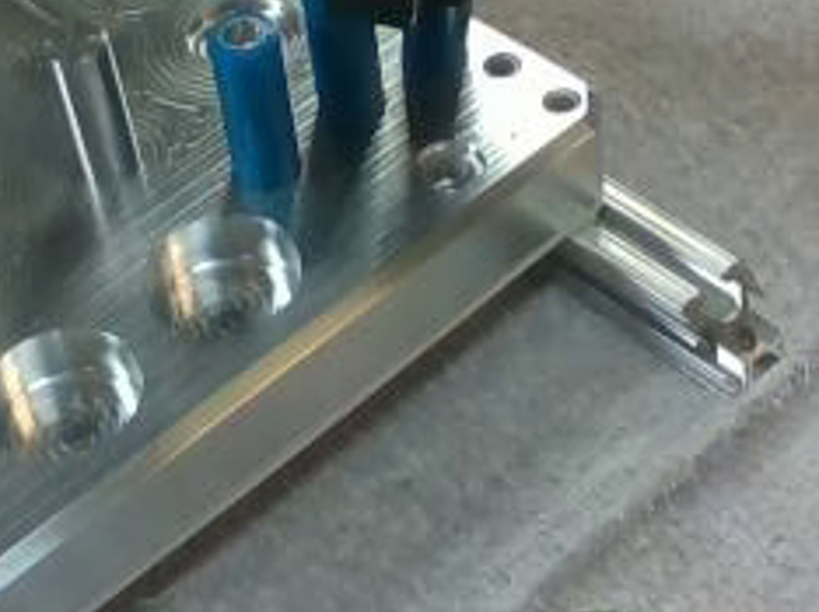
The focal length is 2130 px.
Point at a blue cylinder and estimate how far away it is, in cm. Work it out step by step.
Pixel: (239, 47)
Opposite edges: (238, 15), (272, 190)
Size in pixels = √((272 − 238)² + (190 − 15)²) = 178 px
Physical size ≈ 4.6 cm
Distance = focal length × physical size / size in pixels = 2130 × 4.6 / 178 = 55.0 cm
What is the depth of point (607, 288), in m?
0.561
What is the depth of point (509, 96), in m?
0.548
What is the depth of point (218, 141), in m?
0.551
